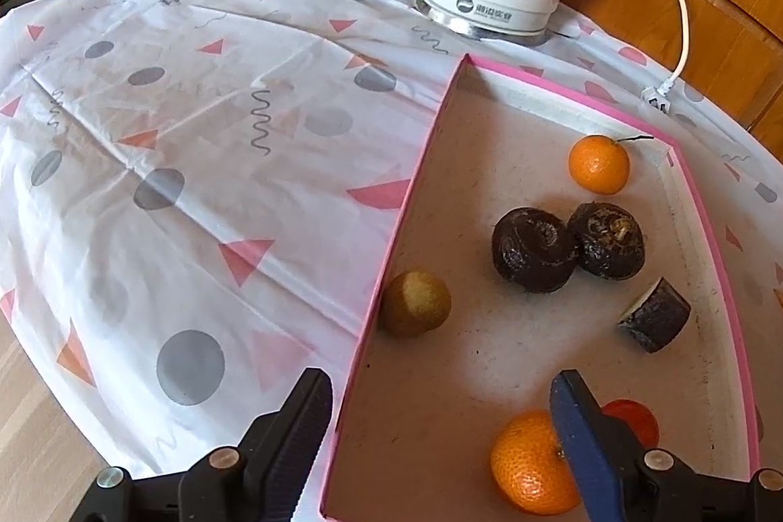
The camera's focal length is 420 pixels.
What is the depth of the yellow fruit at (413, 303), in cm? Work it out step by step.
Actual size ~ 2.3 cm
Edges: (403, 273), (423, 332)
Size in the image = sqrt((423 - 403)**2 + (332 - 273)**2) = 62 px
Distance from the camera = focal length * actual size / size in the image = 420 * 2.3 / 62 = 15.6 cm
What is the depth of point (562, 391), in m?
0.100
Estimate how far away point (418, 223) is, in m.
0.204
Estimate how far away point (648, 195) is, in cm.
27.7
